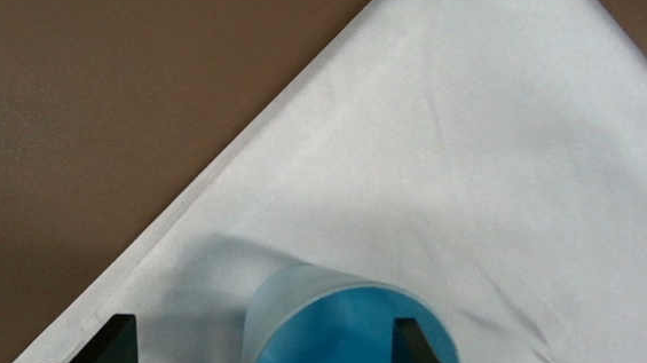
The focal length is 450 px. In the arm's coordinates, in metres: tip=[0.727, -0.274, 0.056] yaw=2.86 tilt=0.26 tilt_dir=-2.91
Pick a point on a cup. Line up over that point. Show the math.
Cup: at (316, 352)
Going straight down, the gripper lands at: (262, 332)
Offset right in the picture ≈ 0.033 m
Offset up in the picture ≈ -0.026 m
Picture right, in the arm's axes = (cos(yaw), sin(yaw)) = (cos(2.86), sin(2.86)) = (-0.961, 0.278)
Picture up, in the arm's axes = (-sin(yaw), cos(yaw)) = (-0.278, -0.961)
Move = offset right · picture right + offset up · picture up = 0.033 · (-0.961, 0.278) + (-0.026) · (-0.278, -0.961) = (-0.024, 0.034) m
Target = tip + move = (0.727, -0.274) + (-0.024, 0.034) = (0.703, -0.240) m
Length of the move = √((-0.024)² + 0.034²) = 0.042 m
Already lined up (within 0.02 m)? 0.042 ≥ 0.02, so no
